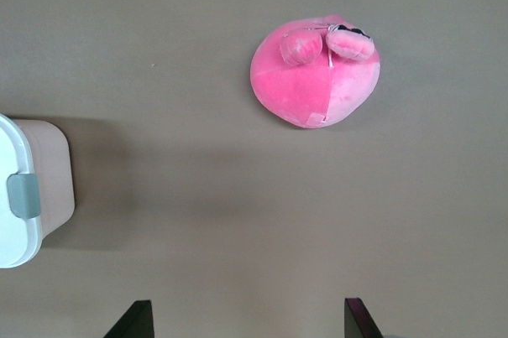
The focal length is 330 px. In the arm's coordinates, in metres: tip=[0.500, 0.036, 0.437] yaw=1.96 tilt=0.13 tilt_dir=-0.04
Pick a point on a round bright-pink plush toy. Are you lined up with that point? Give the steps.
Round bright-pink plush toy: pixel (316, 66)
Going straight down, the gripper lands at: (274, 163)
Offset right in the image ~ 0.058 m
Offset up in the image ~ 0.148 m
Image right, in the arm's axes = (cos(yaw), sin(yaw)) = (cos(1.96), sin(1.96)) = (-0.379, 0.925)
Image up, in the arm's axes = (-sin(yaw), cos(yaw)) = (-0.925, -0.379)
Move = offset right * image right + offset up * image up = 0.058 * (-0.379, 0.925) + 0.148 * (-0.925, -0.379) = (-0.159, -0.002) m
New position = tip + move = (0.500, 0.036) + (-0.159, -0.002) = (0.341, 0.034) m
Length of the move = sqrt((-0.159)**2 + (-0.002)**2) = 0.159 m
Lined up (within 0.02 m)? 0.159 >= 0.02, so no
